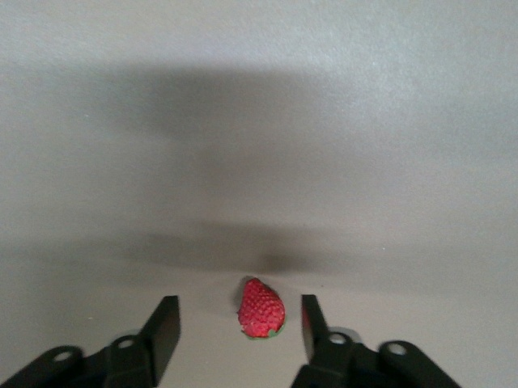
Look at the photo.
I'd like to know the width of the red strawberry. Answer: 0.028 m.
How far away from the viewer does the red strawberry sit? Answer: 0.195 m.
